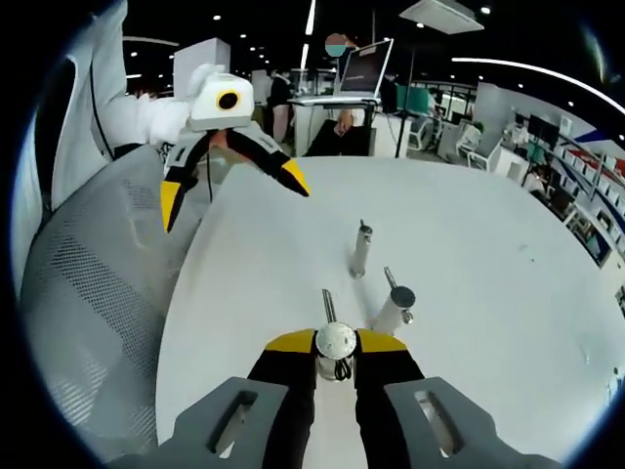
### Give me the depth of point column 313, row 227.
0.298 m

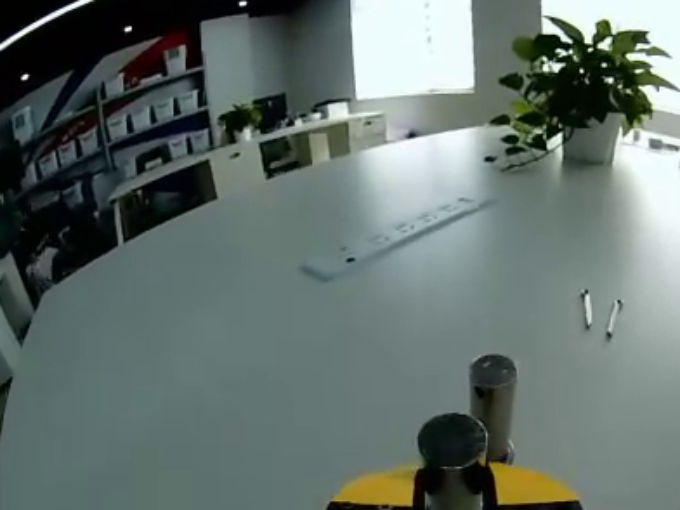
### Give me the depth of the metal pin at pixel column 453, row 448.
0.091 m

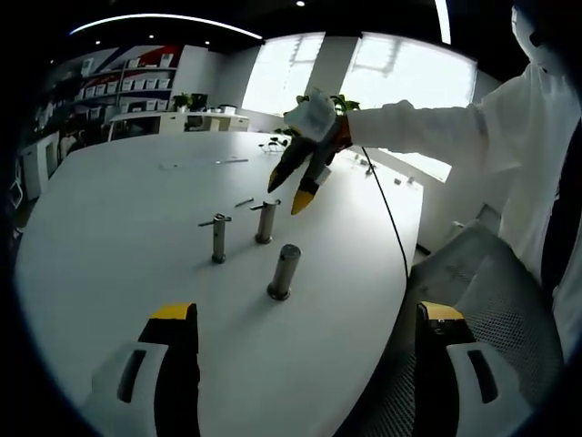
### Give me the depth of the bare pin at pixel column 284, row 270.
0.181 m

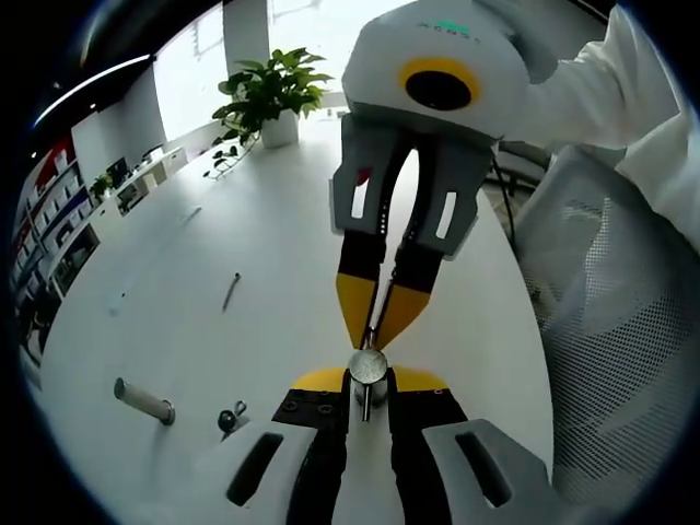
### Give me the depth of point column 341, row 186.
0.111 m

